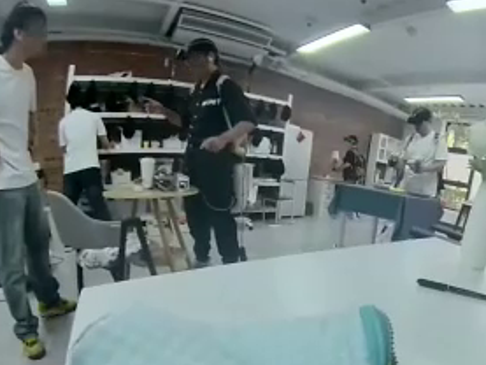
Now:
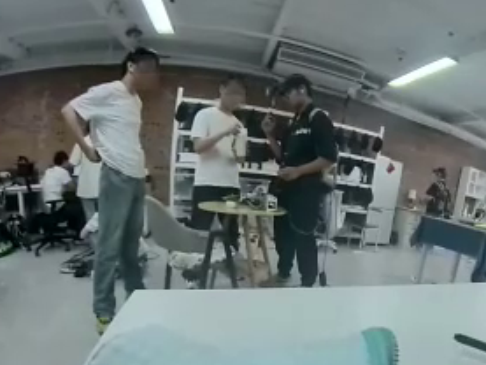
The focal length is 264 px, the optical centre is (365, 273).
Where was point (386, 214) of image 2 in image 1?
[300, 185]
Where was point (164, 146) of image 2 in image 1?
[55, 134]
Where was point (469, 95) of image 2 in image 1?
[378, 62]
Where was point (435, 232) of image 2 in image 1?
[353, 199]
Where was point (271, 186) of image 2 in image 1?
[175, 165]
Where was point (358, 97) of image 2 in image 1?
[264, 64]
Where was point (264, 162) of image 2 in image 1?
[165, 139]
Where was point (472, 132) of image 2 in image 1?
[381, 99]
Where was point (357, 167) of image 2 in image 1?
[265, 138]
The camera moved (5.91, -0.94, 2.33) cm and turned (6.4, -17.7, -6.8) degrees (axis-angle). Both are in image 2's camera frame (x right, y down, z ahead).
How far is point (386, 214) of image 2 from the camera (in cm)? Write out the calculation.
Same point in image 1: (300, 185)
Lens distortion: small
Without the rotation = (300, 185) rotated by (-6.4, 17.7, 6.8) degrees = (392, 216)
Disparity in x = 392 - 386 = 6 px, too small to triangulate
Estimated depth ~ 444.1 cm
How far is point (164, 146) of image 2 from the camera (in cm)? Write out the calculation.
Same point in image 1: (55, 134)
Lens distortion: too large to triangulate
Estimated depth ~ 307.1 cm
